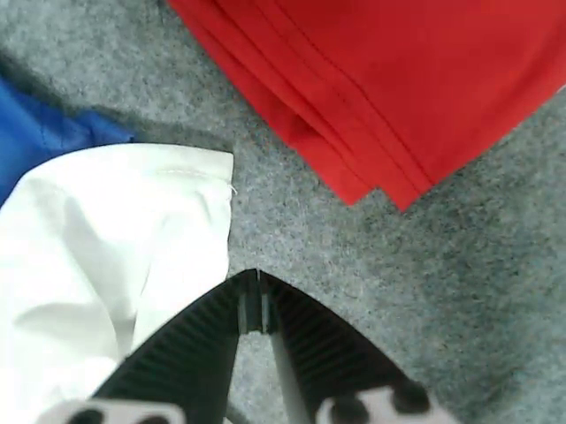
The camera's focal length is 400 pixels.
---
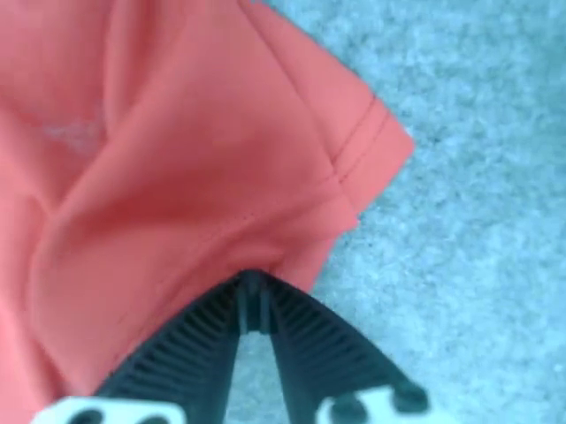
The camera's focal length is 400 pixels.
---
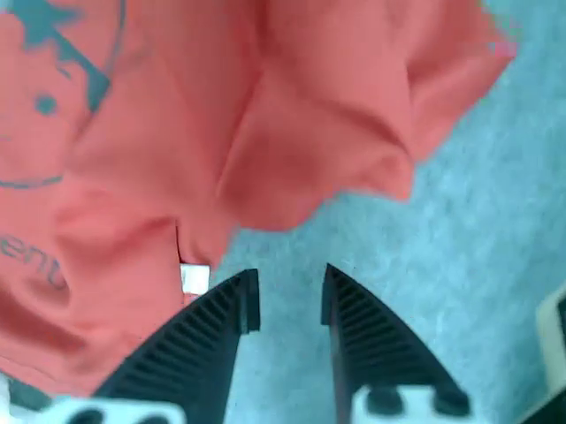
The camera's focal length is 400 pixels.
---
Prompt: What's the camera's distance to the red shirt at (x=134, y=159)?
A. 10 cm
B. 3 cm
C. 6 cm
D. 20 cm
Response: D

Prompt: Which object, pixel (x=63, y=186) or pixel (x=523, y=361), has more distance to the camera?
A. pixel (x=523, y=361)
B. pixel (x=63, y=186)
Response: A

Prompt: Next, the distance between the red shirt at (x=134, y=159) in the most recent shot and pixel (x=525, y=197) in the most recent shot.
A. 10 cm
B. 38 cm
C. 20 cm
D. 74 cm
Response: C

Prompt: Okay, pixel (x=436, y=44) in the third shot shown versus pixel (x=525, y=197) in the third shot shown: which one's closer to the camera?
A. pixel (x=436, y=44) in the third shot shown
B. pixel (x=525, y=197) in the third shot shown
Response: A

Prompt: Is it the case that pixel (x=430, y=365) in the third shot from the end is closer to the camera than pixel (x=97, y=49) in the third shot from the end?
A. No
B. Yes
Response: A

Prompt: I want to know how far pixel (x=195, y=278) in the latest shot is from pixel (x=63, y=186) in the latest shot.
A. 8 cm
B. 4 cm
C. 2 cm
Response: A

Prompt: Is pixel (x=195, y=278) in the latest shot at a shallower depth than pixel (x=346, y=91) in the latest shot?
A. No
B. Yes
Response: A

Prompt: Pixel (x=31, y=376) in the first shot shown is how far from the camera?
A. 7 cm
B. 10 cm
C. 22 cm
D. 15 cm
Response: D

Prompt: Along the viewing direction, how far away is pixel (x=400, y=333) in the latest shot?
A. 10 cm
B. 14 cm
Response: A

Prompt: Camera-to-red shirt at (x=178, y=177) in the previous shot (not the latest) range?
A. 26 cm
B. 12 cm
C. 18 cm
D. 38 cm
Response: B

